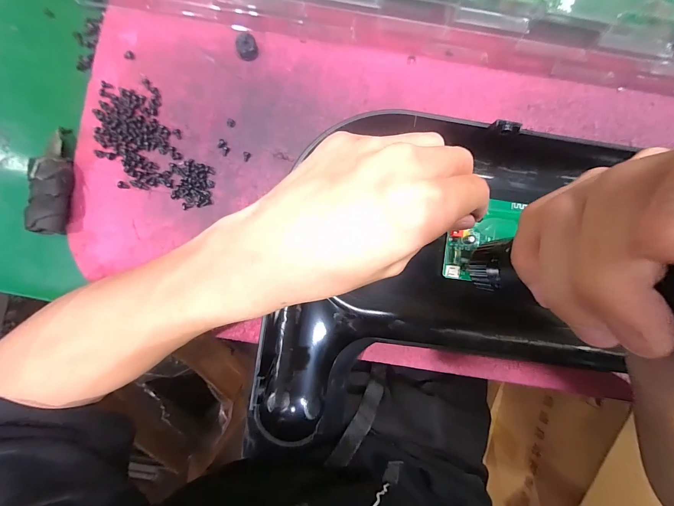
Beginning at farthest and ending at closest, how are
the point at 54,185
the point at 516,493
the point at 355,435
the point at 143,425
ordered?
the point at 143,425 > the point at 516,493 > the point at 355,435 > the point at 54,185

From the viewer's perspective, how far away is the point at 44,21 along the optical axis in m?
0.222

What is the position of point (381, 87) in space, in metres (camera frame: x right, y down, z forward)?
(0.033, -0.123, 0.226)

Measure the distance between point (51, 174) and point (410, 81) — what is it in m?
0.252

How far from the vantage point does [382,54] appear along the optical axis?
0.227 metres

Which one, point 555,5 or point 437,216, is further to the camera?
point 555,5

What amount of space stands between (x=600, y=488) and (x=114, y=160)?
0.673m

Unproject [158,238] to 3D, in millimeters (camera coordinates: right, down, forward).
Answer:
(-126, -10, 215)

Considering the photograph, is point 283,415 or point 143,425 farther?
point 143,425

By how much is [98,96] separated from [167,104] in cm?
4.4

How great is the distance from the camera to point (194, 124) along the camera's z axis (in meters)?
0.217

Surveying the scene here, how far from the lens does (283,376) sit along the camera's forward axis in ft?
0.658

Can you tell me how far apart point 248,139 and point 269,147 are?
1.6cm

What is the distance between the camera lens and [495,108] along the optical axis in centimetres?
23.0

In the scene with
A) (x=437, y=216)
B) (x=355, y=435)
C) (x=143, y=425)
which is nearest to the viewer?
(x=437, y=216)

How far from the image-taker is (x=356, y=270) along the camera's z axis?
135 millimetres

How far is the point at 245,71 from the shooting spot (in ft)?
0.723

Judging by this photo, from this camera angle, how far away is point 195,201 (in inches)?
8.38

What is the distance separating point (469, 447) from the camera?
405 millimetres

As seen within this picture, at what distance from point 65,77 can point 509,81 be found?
340mm

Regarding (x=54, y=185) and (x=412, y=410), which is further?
(x=412, y=410)

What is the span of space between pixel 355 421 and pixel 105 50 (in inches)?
16.87

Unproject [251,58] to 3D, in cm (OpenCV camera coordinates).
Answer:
(-6.2, -14.0, 22.0)
